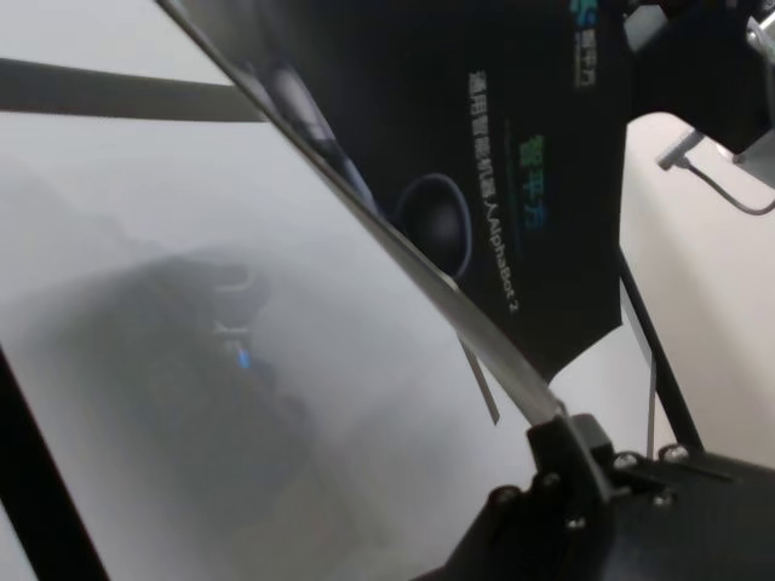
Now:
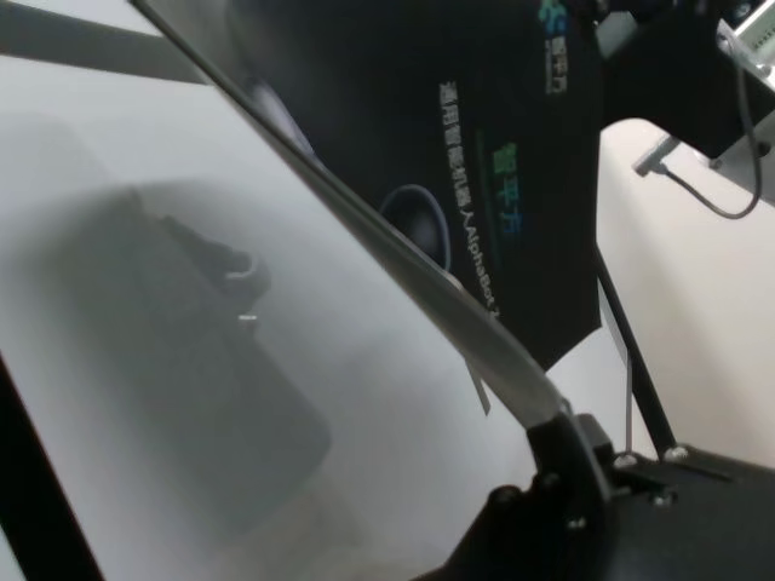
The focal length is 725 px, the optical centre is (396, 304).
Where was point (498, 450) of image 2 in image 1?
[506, 455]
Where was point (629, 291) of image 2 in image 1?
[653, 291]
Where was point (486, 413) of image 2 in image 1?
[495, 422]
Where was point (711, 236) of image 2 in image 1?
[736, 235]
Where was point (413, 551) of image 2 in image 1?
[413, 555]
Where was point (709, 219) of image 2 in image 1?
[732, 216]
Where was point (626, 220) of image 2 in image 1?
[650, 220]
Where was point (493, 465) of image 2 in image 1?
[500, 470]
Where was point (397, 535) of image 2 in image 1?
[396, 540]
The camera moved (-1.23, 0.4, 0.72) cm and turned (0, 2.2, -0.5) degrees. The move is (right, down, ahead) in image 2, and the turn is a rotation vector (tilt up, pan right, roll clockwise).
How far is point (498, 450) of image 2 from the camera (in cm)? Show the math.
In image 1: (506, 455)
Lens distortion: small
Without the rotation = (506, 455) rotated by (0, -2.2, 0.5) degrees = (476, 455)
Shift in x = 476 - 498 = -22 px
Pixels from centre = 476 - 396 = 80 px
Depth = (focal length * move right - pixels from centre * move ahead) / shift = (725 * (-1.23) - 80 * 0.72) / (-22) = (-891.75 - 57.6) / (-22) = -949.35 / (-22) = 43.2 cm
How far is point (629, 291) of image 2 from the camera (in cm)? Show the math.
In image 1: (653, 291)
Lens distortion: small
Without the rotation = (653, 291) rotated by (0, -2.2, 0.5) degrees = (622, 293)
Shift in x = 622 - 629 = -7 px, too small to triangulate
Depth by eye ≈ 150.5 cm
